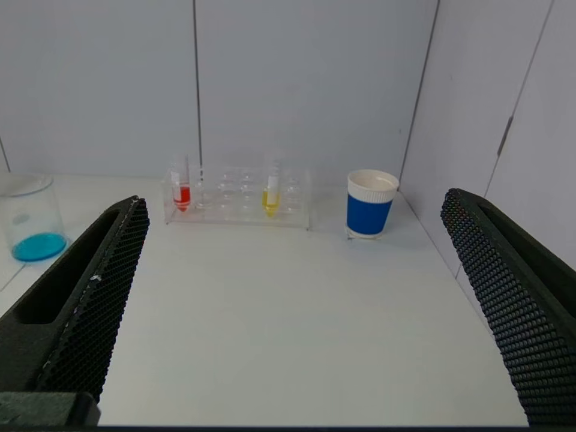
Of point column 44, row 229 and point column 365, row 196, point column 365, row 196 is higher.
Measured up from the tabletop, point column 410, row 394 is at 0.0 in.
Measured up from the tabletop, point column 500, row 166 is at 6.7 in.
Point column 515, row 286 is 10.8 in above the tabletop.
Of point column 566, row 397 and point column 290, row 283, point column 290, row 283 is lower.
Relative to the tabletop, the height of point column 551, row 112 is 9.6 in.
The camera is 13.0 in above the tabletop.
